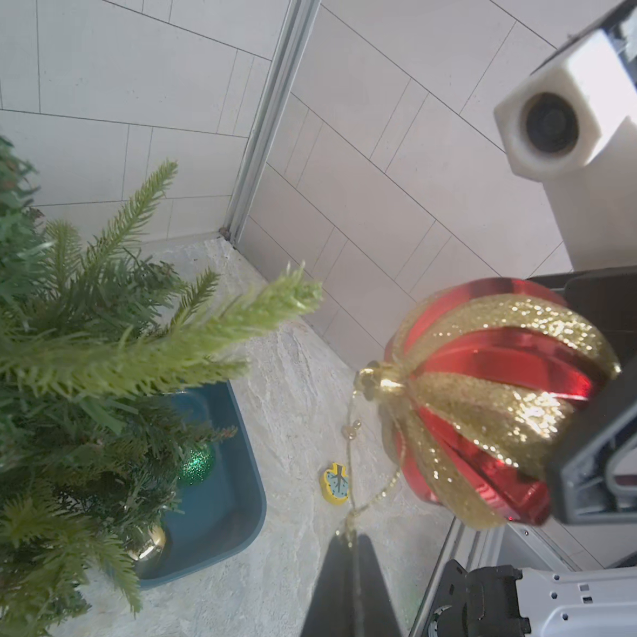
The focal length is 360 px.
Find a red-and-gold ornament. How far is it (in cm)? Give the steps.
Pixel: (489, 370)
Edge pixels: (425, 500), (534, 283)
Apparent size = √((534 - 425)² + (500 - 283)²) = 243 px
True size ≈ 7.3 cm
Depth = focal length · true size / apparent size = 360 · 7.3 / 243 = 10.8 cm
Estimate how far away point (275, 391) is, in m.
0.597
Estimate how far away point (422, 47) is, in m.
0.542
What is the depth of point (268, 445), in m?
0.531
